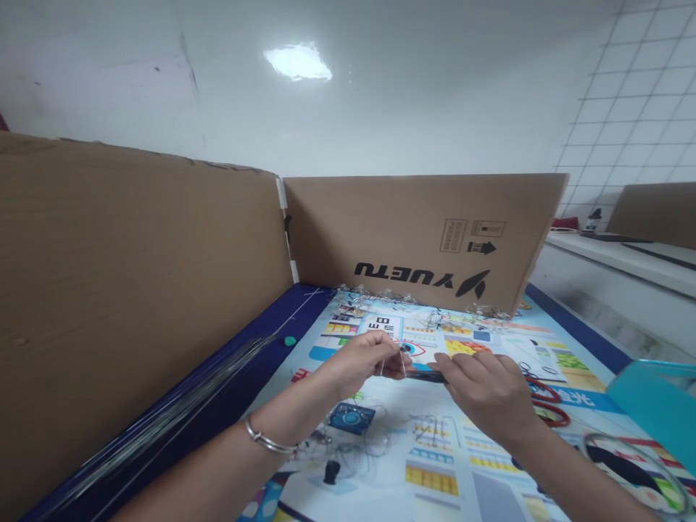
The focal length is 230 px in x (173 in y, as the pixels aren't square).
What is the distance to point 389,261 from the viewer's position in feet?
2.123

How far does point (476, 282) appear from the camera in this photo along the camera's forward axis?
1.883 feet

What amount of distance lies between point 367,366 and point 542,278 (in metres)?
0.995

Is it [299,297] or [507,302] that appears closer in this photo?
[507,302]

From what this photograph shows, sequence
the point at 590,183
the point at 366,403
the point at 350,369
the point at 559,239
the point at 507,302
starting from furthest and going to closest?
1. the point at 590,183
2. the point at 559,239
3. the point at 507,302
4. the point at 366,403
5. the point at 350,369

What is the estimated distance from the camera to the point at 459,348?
479mm

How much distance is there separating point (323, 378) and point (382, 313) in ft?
1.235

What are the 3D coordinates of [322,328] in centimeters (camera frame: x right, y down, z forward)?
(-5.9, 21.4, 55.2)

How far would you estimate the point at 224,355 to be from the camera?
46.3cm

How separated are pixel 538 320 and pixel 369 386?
509 mm

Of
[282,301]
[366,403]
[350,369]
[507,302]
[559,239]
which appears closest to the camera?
[350,369]

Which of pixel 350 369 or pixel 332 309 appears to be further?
pixel 332 309

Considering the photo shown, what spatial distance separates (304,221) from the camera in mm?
691

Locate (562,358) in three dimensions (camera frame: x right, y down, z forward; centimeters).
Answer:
(43.6, 26.3, 45.3)

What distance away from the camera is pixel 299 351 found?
0.474 m

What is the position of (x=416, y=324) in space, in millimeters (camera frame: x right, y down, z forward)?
(168, 208, 557)

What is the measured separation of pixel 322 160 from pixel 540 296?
119.7cm

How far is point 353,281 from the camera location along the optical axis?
0.721 meters

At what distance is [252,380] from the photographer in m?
0.411

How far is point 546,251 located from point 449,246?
683 mm

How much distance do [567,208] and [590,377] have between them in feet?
3.309

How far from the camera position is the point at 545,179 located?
0.428m

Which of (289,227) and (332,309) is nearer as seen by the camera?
(332,309)
